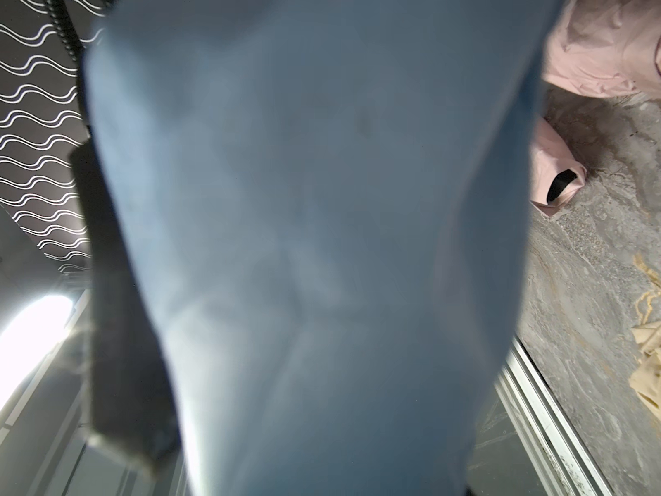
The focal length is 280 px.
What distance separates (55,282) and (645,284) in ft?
3.73

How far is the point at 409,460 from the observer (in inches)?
2.41

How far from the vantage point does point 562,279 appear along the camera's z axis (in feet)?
0.95

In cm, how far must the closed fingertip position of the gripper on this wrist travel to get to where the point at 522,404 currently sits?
38.6

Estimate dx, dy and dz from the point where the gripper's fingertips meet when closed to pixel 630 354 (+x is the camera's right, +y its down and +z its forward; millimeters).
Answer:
(256, 37, 135)

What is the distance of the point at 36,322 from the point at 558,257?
1.00m

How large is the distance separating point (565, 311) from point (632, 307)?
66 mm

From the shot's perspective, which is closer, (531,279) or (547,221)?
(547,221)

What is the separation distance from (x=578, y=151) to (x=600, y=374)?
0.667 feet

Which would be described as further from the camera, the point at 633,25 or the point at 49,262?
the point at 49,262

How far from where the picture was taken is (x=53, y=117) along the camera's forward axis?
534mm

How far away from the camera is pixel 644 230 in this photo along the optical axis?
0.708 ft

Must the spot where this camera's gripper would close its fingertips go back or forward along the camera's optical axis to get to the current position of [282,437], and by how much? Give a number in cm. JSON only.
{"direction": "back", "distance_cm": 5.1}

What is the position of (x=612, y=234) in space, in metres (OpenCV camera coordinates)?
(0.255, -0.012, 0.239)

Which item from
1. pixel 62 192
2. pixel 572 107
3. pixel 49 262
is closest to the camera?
pixel 572 107

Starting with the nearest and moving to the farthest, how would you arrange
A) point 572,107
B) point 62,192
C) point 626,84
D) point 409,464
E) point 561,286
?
point 409,464, point 626,84, point 572,107, point 561,286, point 62,192

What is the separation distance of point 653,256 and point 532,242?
0.12m

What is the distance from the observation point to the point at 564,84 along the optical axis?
24.3cm

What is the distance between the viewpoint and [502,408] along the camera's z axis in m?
0.39

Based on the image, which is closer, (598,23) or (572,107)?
(598,23)

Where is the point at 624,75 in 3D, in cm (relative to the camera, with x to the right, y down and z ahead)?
(20.8, -11.4, 18.5)

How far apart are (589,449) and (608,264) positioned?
177mm

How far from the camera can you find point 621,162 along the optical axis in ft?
0.75

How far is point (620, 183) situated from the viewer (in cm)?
23.1

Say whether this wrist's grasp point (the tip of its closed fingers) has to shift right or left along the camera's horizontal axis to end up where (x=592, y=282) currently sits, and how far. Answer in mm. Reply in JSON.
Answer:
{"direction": "right", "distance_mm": 250}

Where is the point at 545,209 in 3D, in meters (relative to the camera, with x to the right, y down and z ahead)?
(0.232, -0.039, 0.288)

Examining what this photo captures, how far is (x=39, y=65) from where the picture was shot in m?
0.48
